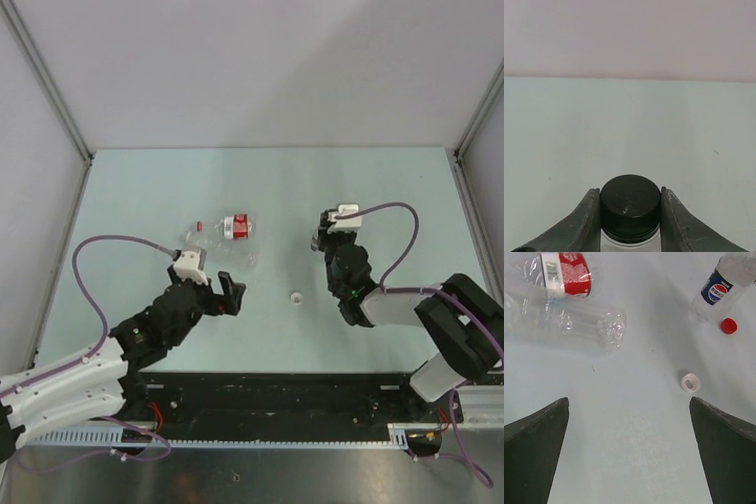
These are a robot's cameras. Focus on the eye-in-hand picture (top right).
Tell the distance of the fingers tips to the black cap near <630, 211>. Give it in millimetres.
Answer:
20
